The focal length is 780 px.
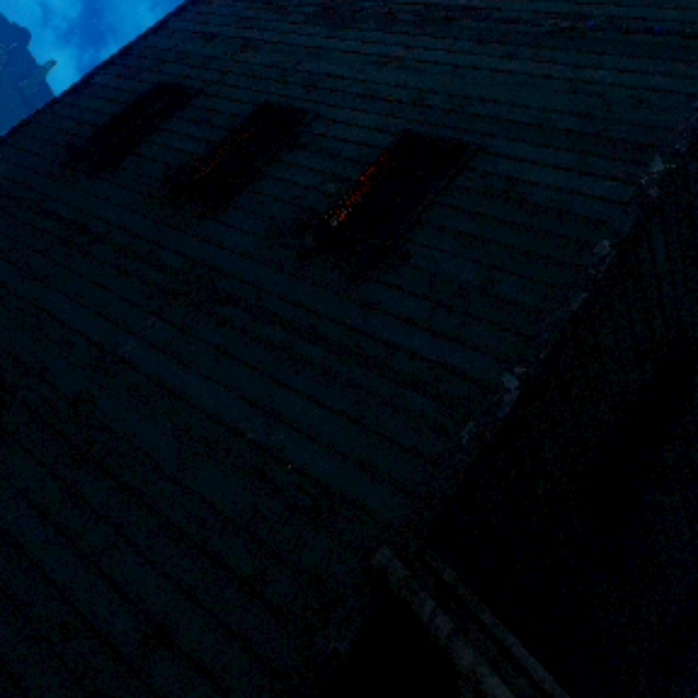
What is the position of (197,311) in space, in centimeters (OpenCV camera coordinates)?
(-116, -32, 629)

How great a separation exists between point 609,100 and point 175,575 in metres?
4.66

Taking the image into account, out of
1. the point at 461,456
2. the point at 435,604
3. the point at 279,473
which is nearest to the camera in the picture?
the point at 435,604

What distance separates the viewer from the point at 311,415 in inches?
203

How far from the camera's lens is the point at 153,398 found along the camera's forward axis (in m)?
5.85

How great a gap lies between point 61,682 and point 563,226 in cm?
403

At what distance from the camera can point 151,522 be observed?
16.9ft

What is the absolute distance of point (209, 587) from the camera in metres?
4.67

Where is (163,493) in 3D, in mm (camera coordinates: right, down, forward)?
(-1128, 866, 5242)

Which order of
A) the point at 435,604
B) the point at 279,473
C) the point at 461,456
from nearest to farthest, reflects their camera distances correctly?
the point at 435,604, the point at 461,456, the point at 279,473

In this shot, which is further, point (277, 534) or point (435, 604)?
point (277, 534)

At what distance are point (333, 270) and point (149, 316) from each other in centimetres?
159

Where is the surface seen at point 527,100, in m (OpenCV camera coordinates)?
(1.54, -2.15, 6.36)

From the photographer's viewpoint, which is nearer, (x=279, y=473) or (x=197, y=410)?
(x=279, y=473)

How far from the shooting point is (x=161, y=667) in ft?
14.8

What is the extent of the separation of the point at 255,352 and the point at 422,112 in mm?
2786

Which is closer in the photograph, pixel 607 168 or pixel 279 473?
pixel 279 473

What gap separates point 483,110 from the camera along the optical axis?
6.53 metres

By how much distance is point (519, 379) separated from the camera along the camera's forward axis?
15.2 ft

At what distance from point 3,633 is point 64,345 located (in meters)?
2.34

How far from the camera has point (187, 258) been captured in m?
6.79

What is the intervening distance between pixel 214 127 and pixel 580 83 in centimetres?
389

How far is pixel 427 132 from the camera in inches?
261
